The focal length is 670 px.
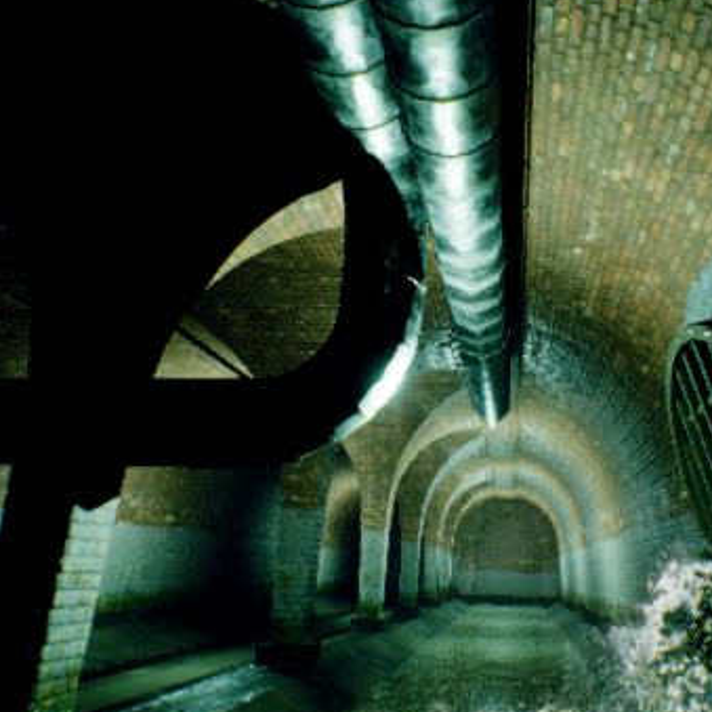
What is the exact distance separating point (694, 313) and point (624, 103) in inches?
75.8

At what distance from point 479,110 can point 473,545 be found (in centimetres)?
3078

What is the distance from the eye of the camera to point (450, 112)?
3446 millimetres

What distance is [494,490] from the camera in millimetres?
28602

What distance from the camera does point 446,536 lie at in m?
27.8

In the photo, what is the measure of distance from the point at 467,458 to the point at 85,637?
15.8 meters

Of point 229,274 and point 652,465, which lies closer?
point 229,274

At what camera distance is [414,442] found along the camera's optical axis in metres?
14.0

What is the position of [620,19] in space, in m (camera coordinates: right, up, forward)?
(1.58, 2.00, 3.68)

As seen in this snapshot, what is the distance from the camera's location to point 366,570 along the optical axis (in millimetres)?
13569

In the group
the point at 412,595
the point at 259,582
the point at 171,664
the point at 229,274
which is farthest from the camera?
the point at 259,582

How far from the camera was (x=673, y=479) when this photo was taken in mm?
7959

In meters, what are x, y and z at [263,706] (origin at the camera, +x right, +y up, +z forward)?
(-0.77, -3.14, 6.51)

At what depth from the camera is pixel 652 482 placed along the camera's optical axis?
9.11 m

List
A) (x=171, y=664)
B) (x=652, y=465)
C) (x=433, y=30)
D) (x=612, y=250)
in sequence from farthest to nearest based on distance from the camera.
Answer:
(x=171, y=664) > (x=652, y=465) > (x=612, y=250) > (x=433, y=30)

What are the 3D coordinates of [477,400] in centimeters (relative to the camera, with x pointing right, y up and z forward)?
(190, -65, 1015)

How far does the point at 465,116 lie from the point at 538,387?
9.17m

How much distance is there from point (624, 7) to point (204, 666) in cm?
1180

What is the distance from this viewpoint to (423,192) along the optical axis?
4.54 m

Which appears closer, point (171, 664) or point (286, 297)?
point (286, 297)

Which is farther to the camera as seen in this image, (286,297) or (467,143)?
(286,297)

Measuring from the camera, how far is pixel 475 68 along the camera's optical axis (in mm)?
3184

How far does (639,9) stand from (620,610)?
466 inches
